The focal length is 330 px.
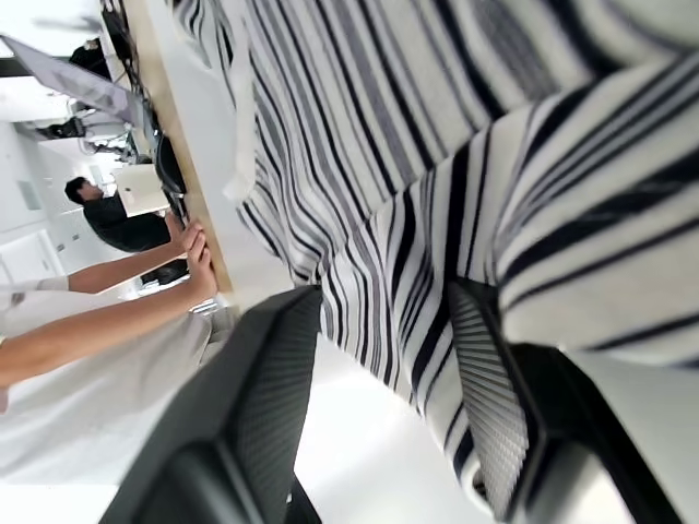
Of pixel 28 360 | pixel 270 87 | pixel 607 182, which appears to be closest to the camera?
pixel 607 182

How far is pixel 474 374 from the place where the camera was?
7.6 cm

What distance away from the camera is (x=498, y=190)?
0.255 feet

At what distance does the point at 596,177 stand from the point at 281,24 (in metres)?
0.132

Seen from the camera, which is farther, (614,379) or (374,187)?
(374,187)

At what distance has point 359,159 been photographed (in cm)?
11.5

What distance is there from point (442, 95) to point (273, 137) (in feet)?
0.351

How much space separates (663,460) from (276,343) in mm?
87

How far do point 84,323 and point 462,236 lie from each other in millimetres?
780

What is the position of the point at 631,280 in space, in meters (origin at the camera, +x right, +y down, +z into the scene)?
(0.050, 0.000, 0.062)

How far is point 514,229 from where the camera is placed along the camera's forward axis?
0.074 metres

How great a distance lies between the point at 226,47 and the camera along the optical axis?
0.594ft

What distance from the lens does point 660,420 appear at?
0.070 metres

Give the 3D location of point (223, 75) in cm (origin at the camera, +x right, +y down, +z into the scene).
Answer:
(-8.4, -12.3, 20.0)

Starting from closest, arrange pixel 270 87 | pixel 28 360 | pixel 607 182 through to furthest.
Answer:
pixel 607 182 < pixel 270 87 < pixel 28 360

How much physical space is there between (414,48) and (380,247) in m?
0.056

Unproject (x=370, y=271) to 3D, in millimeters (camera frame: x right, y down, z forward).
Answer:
(3, -3, 121)

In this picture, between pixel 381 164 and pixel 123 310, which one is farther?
pixel 123 310

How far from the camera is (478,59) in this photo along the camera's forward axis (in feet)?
0.245

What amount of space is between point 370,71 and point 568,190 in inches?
2.66

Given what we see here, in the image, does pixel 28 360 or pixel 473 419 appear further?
pixel 28 360

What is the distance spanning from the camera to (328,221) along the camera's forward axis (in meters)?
0.141

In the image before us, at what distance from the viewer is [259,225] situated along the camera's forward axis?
0.216m
